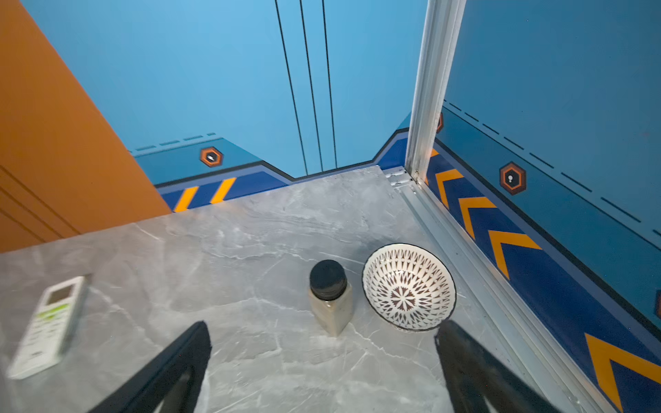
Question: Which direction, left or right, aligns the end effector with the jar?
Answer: right

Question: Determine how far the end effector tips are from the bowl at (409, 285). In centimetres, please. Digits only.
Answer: 28.1

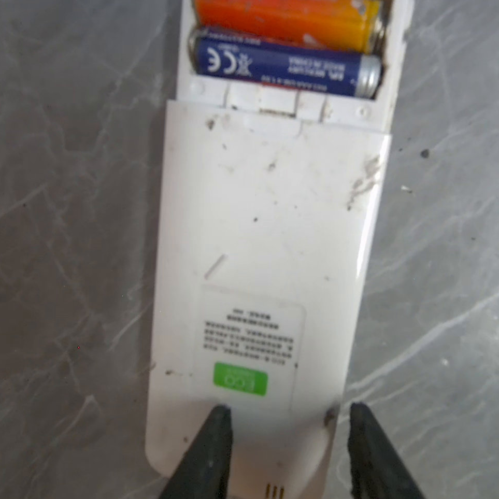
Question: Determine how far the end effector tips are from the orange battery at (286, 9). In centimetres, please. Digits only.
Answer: 9.9

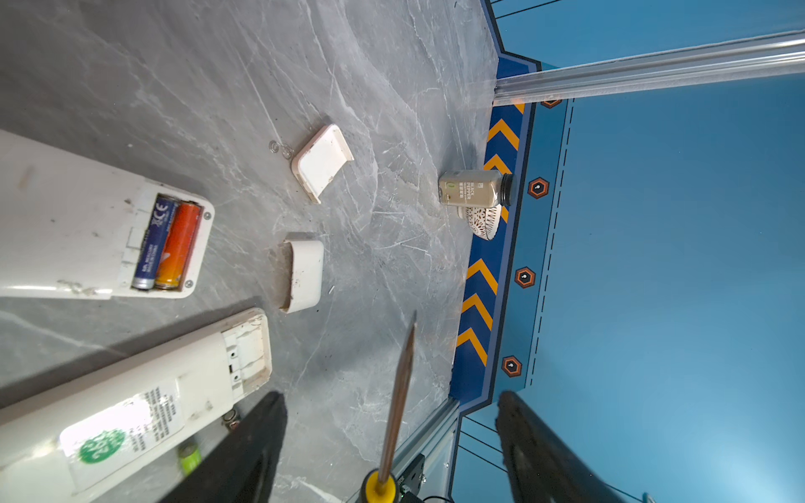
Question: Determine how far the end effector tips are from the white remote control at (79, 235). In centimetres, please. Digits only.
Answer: 14.2

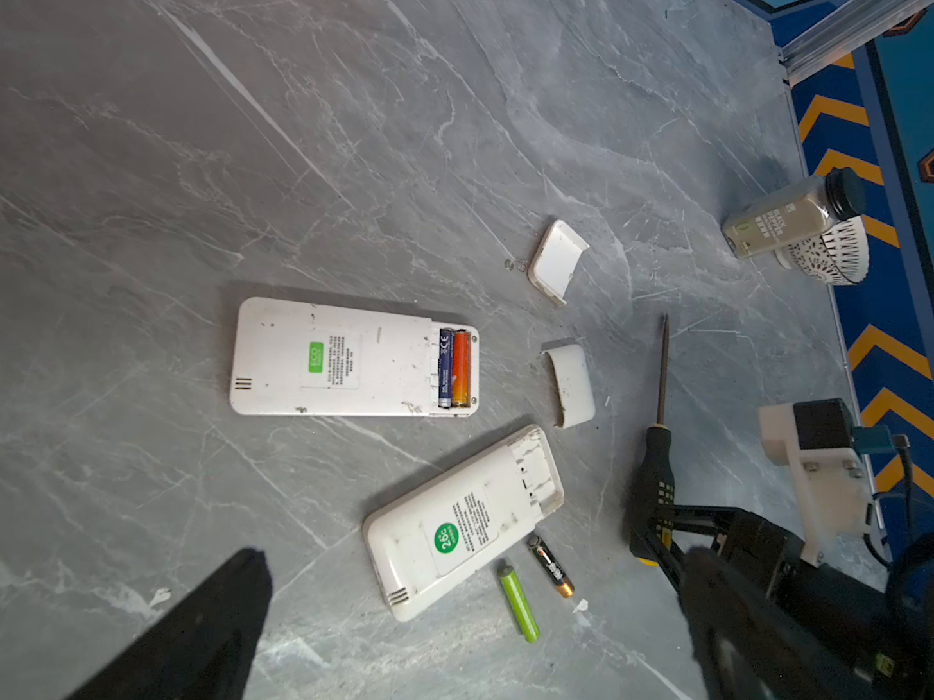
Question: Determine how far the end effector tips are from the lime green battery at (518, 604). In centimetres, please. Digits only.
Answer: 20.7

